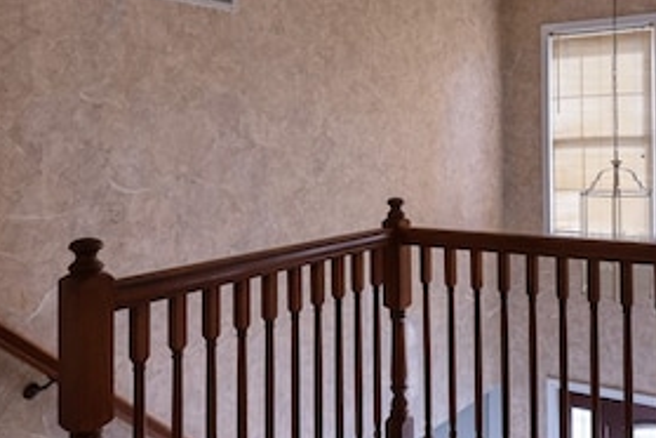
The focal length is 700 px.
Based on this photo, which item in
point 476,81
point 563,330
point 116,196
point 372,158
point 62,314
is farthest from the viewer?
point 476,81

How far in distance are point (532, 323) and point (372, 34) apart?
241cm

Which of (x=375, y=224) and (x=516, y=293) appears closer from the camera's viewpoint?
(x=375, y=224)

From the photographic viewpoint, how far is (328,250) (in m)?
2.26

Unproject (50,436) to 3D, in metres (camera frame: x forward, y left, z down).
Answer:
(2.74, 0.93, 0.75)

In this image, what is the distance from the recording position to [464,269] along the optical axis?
530cm

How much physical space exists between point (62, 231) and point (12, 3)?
805 millimetres

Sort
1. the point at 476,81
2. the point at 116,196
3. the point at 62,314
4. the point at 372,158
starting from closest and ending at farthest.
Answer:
the point at 62,314
the point at 116,196
the point at 372,158
the point at 476,81

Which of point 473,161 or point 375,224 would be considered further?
point 473,161

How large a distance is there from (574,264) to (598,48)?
1724 millimetres

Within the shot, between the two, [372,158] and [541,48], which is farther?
[541,48]

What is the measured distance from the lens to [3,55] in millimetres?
2531

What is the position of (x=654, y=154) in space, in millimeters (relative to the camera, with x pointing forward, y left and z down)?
(4781, -2418, -471)

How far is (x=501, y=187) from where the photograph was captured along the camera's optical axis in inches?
220

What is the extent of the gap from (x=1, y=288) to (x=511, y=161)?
13.1ft

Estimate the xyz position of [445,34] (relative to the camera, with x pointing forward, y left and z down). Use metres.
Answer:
(4.80, -0.85, -1.32)

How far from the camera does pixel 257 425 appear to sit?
3561 millimetres

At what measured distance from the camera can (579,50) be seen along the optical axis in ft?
16.7

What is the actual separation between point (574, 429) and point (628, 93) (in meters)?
2.88

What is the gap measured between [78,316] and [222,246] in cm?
169

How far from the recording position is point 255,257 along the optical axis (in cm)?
200

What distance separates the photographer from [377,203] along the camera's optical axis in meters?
4.25

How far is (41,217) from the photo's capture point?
8.77 ft
